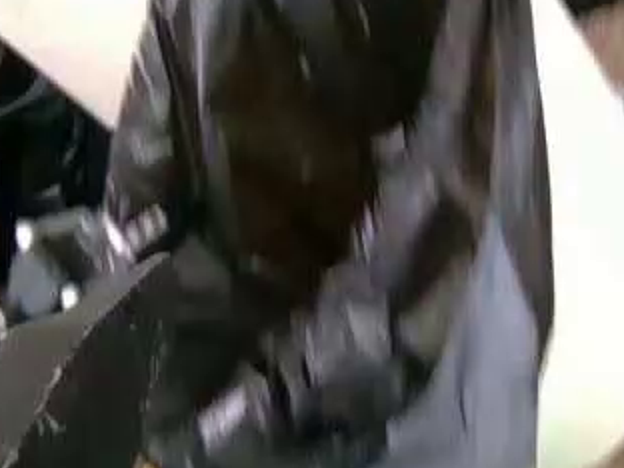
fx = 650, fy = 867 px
Range to the surface at (149, 89)?
(A) 76.1 centimeters
(B) 36.3 centimeters
-> (B) 36.3 centimeters
Depth estimate for the surface at (209, 149), please.
(A) 63.2 centimeters
(B) 113.2 centimeters
(C) 35.3 centimeters
(D) 202.7 centimeters
-> (C) 35.3 centimeters
The surface at (61, 267) and the surface at (165, 209): which of them is farther from the lens?
(A) the surface at (61, 267)
(B) the surface at (165, 209)
-> (B) the surface at (165, 209)
Distance, the surface at (209, 149) to the surface at (165, 209)?
(A) 3.6 centimeters
(B) 2.0 centimeters
-> (A) 3.6 centimeters
